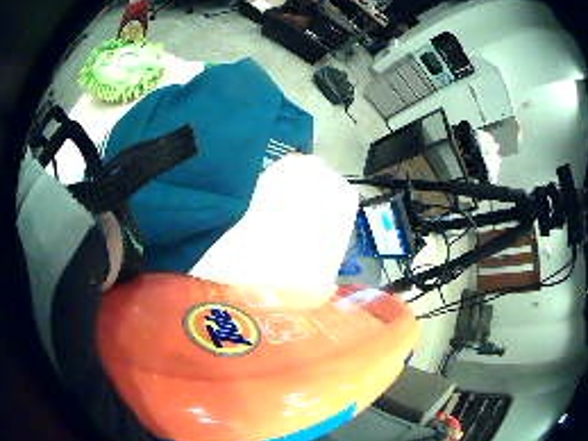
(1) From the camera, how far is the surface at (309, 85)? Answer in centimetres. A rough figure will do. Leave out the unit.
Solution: 110
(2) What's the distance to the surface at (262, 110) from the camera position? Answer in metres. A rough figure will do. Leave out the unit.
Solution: 0.21
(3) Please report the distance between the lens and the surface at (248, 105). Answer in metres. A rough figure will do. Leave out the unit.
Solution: 0.20
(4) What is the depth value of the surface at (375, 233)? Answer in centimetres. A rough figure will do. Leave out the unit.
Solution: 33
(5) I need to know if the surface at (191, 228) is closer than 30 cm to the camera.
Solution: yep
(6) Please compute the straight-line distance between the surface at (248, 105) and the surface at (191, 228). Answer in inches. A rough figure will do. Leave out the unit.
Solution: 7
